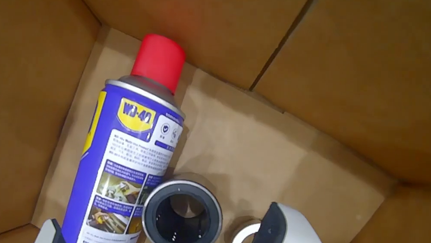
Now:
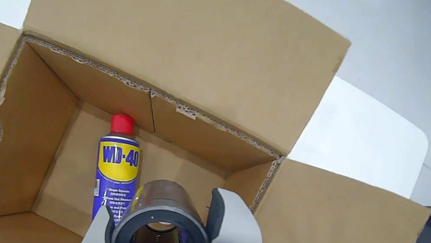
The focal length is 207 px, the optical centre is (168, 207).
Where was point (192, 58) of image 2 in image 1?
out of view
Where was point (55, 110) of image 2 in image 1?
[48, 37]
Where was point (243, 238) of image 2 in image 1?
moved
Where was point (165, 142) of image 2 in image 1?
[272, 110]
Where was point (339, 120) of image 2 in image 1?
out of view
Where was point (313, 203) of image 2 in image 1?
out of view
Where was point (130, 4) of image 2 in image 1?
out of view
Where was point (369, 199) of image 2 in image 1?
out of view
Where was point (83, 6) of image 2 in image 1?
out of view
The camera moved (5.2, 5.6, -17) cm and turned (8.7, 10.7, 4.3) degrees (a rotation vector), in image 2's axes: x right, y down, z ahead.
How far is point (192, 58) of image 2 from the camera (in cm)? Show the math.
In image 1: out of view, so can't triangulate
Estimated depth ~ 19.1 cm
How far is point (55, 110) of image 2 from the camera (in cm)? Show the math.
In image 1: (48, 37)
Lens distortion: too large to triangulate
Estimated depth ~ 30.5 cm
